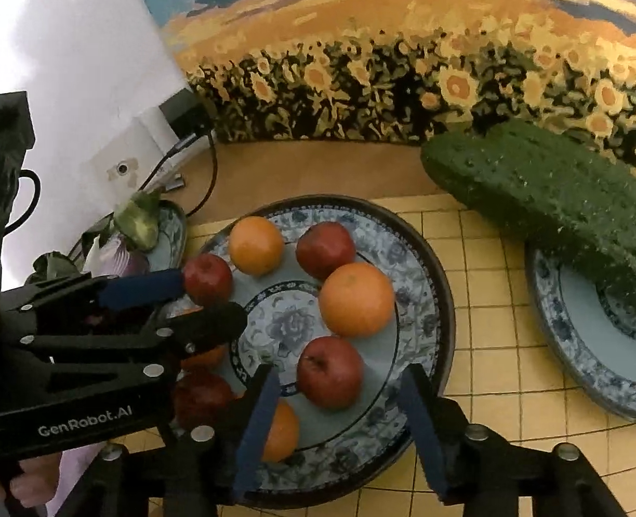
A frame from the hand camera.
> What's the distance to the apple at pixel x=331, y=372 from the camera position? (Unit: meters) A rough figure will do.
Somewhere near 0.12 m.
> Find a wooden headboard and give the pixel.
I can't see the wooden headboard here.
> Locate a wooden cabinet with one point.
I can't spot any wooden cabinet.
